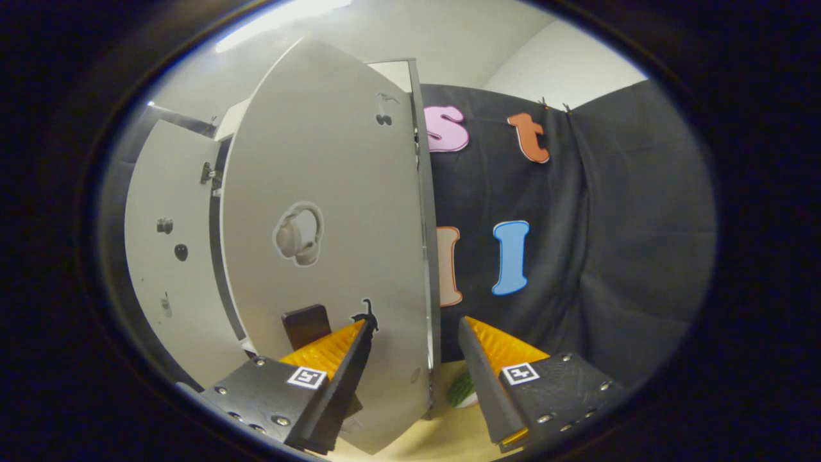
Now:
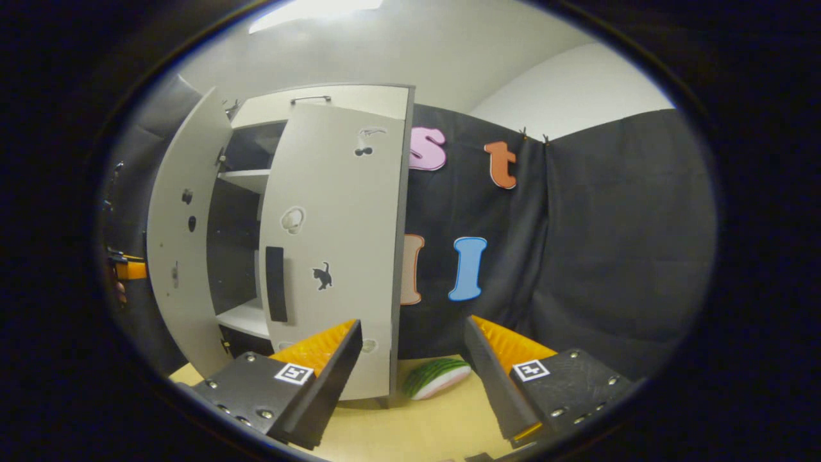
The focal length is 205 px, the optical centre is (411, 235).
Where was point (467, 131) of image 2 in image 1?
[484, 105]
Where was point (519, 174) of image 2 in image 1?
[550, 146]
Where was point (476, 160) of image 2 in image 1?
[502, 135]
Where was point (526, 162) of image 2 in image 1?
[554, 132]
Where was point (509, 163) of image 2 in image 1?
[537, 135]
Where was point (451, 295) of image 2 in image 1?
[495, 289]
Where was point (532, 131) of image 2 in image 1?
[551, 101]
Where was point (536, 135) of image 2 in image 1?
[556, 104]
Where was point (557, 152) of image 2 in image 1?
[581, 120]
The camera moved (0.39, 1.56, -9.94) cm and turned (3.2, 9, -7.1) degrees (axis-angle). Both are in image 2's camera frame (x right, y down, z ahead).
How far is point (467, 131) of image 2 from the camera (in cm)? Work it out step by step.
Match in image 1: (484, 105)
Lens distortion: too large to triangulate
Depth ≈ 83.8 cm
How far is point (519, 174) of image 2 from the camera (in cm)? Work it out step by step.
Match in image 1: (550, 146)
Lens distortion: too large to triangulate
Depth ≈ 90.9 cm
